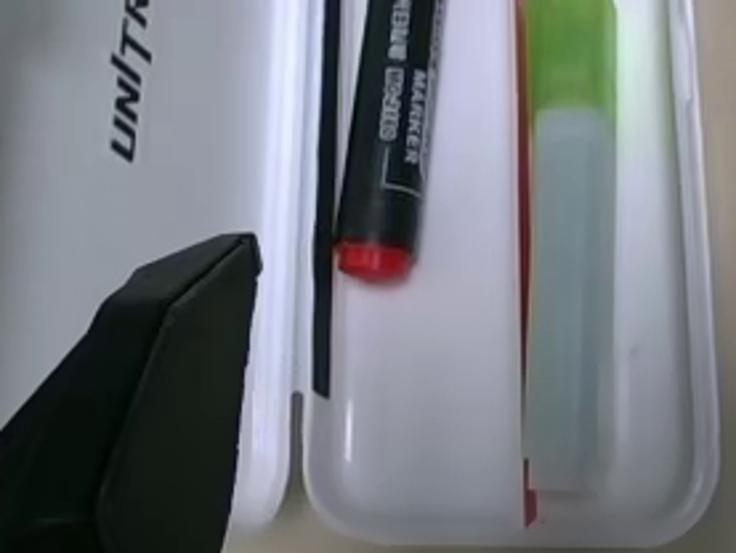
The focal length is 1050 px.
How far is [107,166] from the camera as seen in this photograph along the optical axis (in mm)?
201

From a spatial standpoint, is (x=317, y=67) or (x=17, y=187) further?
(x=317, y=67)

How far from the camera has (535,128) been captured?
0.218 m

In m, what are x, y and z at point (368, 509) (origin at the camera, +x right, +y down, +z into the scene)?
(0.001, 0.049, 0.225)

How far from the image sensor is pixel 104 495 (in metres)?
0.084

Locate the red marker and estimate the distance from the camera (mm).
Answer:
(394, 33), 237 mm

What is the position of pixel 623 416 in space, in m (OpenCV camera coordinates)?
(0.052, 0.028, 0.211)

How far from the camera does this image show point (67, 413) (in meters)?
0.091

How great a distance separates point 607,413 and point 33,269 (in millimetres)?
112

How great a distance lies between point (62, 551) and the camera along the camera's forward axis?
82mm

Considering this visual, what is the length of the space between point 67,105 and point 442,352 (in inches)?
3.57

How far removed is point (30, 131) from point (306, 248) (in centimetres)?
6.8

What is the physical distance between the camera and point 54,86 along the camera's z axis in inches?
7.57

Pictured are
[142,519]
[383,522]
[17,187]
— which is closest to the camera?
[142,519]

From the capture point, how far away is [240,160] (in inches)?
9.14

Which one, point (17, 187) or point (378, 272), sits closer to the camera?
point (17, 187)

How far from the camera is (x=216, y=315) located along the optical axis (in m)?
0.111

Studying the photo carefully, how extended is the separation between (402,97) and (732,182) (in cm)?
7.4
